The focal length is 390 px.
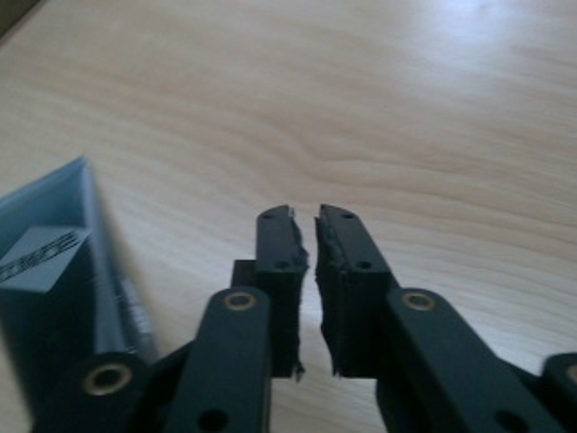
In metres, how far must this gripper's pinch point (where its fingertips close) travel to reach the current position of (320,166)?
0.08

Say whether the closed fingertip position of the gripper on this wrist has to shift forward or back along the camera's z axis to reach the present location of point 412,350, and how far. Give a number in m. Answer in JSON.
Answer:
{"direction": "back", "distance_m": 0.051}

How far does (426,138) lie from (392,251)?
0.06 meters

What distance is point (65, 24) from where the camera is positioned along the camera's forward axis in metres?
0.24

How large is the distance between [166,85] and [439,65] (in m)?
0.15

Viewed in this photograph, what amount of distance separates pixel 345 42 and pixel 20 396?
22.4 cm

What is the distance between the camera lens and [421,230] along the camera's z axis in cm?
16.6

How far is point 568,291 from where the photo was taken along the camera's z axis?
154mm

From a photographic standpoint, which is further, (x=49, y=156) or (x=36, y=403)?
(x=49, y=156)

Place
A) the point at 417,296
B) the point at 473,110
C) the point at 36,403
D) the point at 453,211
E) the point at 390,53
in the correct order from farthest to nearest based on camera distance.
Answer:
the point at 390,53, the point at 473,110, the point at 453,211, the point at 36,403, the point at 417,296

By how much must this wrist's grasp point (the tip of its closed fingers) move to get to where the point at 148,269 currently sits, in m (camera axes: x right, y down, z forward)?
(-0.062, 0.016, 0.047)

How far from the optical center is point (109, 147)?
7.49 inches

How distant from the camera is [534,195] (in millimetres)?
173

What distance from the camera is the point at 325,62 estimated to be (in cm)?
21.4

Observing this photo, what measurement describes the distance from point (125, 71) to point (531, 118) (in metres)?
0.21

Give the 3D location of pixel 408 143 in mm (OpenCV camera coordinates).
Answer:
(56, -34, 187)

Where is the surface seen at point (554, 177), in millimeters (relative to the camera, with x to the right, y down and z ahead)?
(118, -17, 178)

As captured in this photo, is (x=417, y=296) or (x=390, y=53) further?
(x=390, y=53)

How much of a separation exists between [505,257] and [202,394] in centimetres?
14.8

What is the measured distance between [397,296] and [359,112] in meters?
0.14

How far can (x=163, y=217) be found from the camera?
0.17 metres

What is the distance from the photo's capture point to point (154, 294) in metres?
0.15

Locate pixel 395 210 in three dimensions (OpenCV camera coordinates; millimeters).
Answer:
(46, -3, 171)

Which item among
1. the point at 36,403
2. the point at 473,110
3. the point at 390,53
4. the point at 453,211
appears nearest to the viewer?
the point at 36,403

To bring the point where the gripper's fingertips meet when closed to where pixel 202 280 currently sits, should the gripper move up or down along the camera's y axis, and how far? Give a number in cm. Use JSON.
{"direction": "down", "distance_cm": 1.9}

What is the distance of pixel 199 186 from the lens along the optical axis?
17.8 cm

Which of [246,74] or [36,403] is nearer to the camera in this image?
[36,403]
